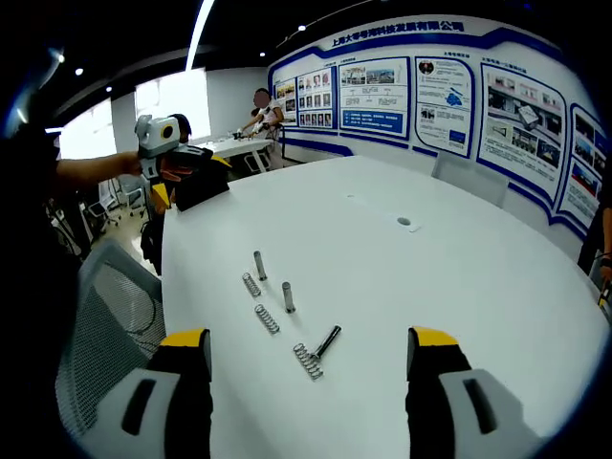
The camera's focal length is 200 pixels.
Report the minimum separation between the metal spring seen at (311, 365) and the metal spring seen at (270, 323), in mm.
36 millimetres.
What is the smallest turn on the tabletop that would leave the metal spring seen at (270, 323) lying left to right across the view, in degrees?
51 degrees.
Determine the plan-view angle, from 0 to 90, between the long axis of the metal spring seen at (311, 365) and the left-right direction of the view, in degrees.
57 degrees.
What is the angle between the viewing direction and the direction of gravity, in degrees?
58 degrees.
